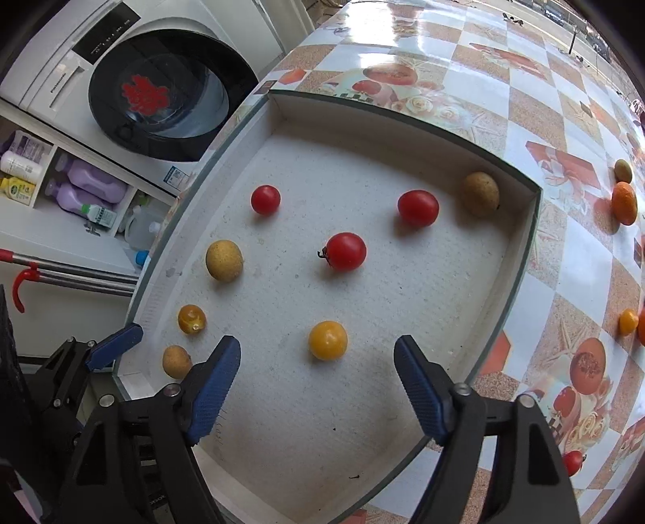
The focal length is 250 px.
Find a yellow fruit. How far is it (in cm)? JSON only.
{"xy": [327, 339], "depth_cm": 12.4}
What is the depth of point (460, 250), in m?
0.129
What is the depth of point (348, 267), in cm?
13.4
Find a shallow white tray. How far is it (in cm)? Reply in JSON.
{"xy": [520, 242], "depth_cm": 10.2}
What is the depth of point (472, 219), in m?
0.130
